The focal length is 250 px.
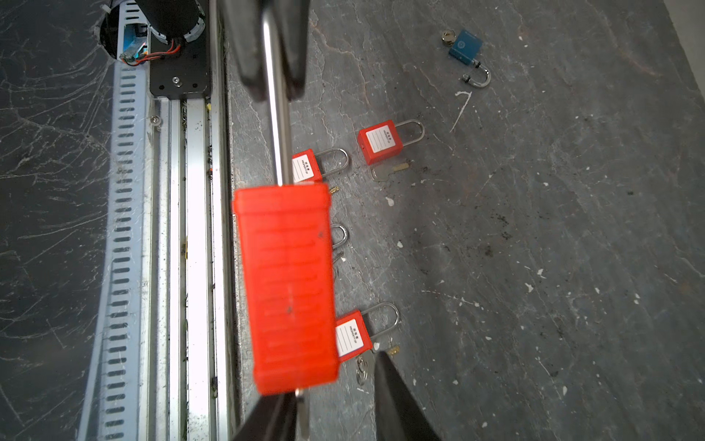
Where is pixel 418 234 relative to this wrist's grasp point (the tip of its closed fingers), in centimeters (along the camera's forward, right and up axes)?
(21.4, 10.2, 3.4)

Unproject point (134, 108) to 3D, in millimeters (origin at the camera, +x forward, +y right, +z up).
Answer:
(309, -251, 130)

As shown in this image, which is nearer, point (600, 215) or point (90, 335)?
point (90, 335)

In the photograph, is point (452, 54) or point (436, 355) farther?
point (452, 54)

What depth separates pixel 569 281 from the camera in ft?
1.023

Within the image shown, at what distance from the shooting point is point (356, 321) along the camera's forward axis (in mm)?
266

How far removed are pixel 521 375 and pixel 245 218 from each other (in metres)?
0.371

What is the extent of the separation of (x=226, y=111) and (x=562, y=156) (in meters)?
0.462

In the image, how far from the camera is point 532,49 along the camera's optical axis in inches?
14.64

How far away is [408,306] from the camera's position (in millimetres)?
292

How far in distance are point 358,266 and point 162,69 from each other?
1.110 feet

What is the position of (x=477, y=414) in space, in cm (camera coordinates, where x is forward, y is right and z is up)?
(27.7, 15.7, -20.2)

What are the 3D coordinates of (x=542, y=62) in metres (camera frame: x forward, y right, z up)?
(0.369, 0.306, 0.221)

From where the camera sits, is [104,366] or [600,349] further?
[600,349]

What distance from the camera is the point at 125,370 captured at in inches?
10.15

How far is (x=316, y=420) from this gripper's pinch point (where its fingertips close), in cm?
22.7

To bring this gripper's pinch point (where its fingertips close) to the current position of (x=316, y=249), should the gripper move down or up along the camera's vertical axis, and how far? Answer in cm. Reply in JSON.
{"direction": "up", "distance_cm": 4.4}

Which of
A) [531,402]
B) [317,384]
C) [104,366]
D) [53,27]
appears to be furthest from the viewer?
[53,27]

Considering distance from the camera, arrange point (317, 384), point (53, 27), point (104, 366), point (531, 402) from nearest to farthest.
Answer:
point (317, 384) → point (104, 366) → point (531, 402) → point (53, 27)

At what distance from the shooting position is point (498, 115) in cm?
34.8

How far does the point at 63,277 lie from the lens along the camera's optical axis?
26.9 cm

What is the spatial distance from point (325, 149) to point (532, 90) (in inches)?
12.36

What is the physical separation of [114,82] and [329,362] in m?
0.423

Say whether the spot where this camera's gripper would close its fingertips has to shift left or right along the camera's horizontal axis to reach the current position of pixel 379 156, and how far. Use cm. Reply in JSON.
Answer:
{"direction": "right", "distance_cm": 5.3}

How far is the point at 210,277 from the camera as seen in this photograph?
0.939 ft

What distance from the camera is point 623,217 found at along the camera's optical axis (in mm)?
333

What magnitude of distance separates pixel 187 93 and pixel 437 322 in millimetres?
404
